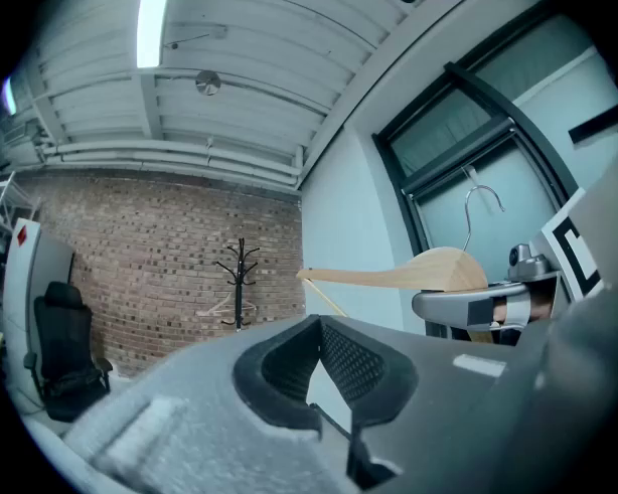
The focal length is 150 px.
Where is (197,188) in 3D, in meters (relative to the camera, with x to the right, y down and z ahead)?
(-1.208, -0.623, 1.381)

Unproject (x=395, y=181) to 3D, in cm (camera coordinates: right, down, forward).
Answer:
(63.8, -48.8, 97.9)

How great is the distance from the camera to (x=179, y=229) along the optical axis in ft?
3.949

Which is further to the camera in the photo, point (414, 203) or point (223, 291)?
point (223, 291)

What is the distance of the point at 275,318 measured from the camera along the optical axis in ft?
4.507

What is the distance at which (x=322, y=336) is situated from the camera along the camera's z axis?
0.097 m

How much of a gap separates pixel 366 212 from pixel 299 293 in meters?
1.050

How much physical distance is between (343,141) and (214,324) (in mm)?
2056

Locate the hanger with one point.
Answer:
[395,277]

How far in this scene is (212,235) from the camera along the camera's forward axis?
1.340 metres

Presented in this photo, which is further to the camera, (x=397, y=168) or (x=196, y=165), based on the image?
(x=196, y=165)

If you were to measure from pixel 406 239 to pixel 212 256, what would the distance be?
5.180ft

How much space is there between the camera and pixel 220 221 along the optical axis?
141.2cm

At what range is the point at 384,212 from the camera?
2.766 ft

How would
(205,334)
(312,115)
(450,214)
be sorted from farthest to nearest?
(312,115)
(205,334)
(450,214)

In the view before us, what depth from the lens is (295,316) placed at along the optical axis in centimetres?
146.0

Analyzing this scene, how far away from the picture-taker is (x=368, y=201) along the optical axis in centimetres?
96.9

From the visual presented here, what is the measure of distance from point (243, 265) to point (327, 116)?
162.2 centimetres
